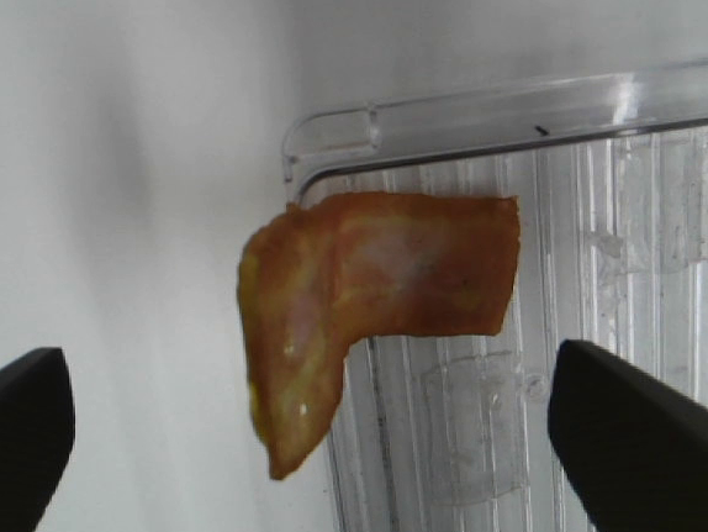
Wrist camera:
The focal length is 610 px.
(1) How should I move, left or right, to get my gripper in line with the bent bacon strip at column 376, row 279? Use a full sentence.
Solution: To grasp the bent bacon strip at column 376, row 279, the jaws have to slide right.
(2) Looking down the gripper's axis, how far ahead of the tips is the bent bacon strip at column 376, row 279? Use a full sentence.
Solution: Looking down the gripper's axis, the fingertips are behind the bent bacon strip at column 376, row 279 by 5.8 cm.
